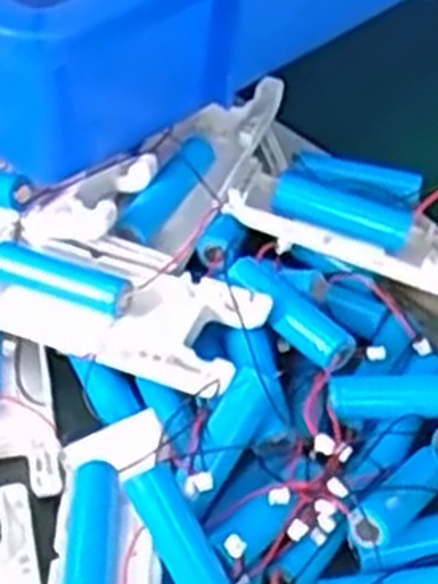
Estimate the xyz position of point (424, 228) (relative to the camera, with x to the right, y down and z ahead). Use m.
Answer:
(0.076, -0.023, 0.410)

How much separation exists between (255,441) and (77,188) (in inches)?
4.53

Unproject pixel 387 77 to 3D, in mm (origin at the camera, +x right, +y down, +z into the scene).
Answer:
(74, -94, 496)

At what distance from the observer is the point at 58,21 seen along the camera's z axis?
32.2cm

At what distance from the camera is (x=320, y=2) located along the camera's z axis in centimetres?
43.1

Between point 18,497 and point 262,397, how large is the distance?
0.082 metres

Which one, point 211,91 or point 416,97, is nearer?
point 211,91

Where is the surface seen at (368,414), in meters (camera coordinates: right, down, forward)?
(0.048, 0.040, 0.352)

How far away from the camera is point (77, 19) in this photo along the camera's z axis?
0.322 metres

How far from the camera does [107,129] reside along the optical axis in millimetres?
386

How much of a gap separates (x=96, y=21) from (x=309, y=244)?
0.116 m

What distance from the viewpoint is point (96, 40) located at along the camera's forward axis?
0.331 m

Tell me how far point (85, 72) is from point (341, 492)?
151 mm

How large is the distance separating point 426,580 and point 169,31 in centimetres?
19.1

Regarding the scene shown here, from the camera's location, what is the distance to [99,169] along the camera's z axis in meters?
0.388

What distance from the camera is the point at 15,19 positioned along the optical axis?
1.042 feet

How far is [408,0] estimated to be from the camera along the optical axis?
486 millimetres

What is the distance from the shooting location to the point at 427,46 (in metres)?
0.505

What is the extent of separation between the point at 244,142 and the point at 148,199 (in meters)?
0.050
